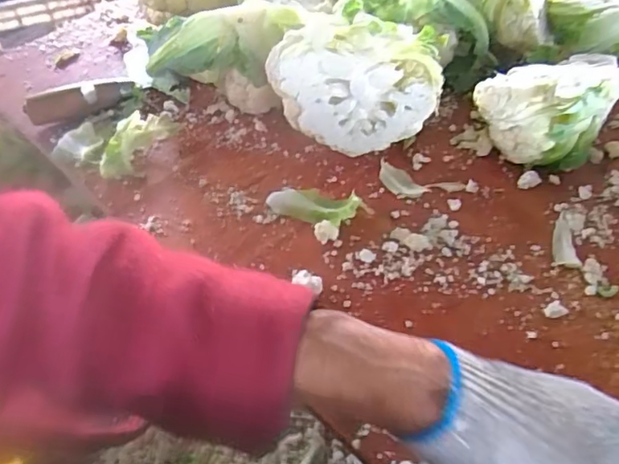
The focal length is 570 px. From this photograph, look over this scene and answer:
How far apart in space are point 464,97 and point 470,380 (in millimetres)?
329

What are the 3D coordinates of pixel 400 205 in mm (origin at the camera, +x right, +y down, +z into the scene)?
(69, -21, 438)

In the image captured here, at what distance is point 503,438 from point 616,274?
0.204 m

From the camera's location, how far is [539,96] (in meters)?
0.398

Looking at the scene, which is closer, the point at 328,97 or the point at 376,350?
the point at 376,350

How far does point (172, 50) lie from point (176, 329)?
0.285 m

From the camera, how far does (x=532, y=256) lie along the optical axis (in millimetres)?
403

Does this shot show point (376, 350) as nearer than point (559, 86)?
Yes

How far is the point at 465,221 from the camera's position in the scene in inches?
16.68

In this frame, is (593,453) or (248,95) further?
(248,95)

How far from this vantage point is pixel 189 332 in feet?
0.875

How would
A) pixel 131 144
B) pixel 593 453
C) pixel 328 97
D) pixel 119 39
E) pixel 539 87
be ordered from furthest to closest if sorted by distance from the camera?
pixel 119 39, pixel 131 144, pixel 328 97, pixel 539 87, pixel 593 453

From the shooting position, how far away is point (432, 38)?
0.404 meters

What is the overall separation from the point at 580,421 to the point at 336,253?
19.7 centimetres

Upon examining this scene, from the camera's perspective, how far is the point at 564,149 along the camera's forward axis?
1.401 feet

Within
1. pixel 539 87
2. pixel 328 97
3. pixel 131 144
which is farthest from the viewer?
pixel 131 144

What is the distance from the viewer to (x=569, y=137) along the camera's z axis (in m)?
0.420

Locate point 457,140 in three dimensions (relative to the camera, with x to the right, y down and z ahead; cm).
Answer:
(12.2, -7.6, 47.6)

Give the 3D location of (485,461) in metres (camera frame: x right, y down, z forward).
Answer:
(0.071, 0.093, 0.242)

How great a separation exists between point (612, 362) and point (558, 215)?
4.43 inches

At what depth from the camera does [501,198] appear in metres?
0.438

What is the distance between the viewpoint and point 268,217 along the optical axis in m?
0.434

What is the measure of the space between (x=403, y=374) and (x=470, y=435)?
35mm
